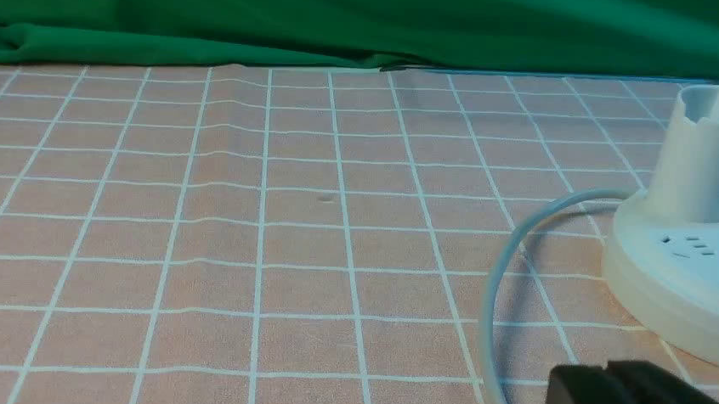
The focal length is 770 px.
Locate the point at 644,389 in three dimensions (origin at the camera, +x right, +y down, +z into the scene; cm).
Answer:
(3.9, 2.6, 10.7)

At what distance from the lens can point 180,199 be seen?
443 millimetres

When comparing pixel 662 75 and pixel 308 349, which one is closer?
pixel 308 349

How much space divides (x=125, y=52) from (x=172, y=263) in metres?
0.274

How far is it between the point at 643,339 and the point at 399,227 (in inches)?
5.47

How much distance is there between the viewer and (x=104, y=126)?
1.693 feet

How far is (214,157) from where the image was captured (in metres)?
0.489

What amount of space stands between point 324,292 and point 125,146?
0.194 meters

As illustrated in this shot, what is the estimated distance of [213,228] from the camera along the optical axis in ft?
1.378

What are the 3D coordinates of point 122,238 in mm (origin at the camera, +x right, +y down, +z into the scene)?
(-128, 19, 408)

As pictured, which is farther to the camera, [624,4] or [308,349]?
[624,4]

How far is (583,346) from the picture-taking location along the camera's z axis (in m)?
0.362

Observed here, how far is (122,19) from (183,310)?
1.127 ft

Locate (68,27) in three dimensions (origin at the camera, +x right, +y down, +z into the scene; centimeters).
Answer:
(-23.5, -14.1, 61.4)

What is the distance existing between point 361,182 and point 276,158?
0.061 meters

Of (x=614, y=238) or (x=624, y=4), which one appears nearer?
(x=614, y=238)

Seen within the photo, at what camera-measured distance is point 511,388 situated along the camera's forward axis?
335mm

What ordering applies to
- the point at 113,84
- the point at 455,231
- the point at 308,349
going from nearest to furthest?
1. the point at 308,349
2. the point at 455,231
3. the point at 113,84

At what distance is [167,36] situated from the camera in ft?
2.034

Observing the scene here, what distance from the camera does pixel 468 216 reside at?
450 millimetres

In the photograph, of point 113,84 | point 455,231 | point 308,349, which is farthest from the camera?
point 113,84

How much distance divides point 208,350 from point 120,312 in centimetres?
5.0

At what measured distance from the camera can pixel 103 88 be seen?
1.859 ft
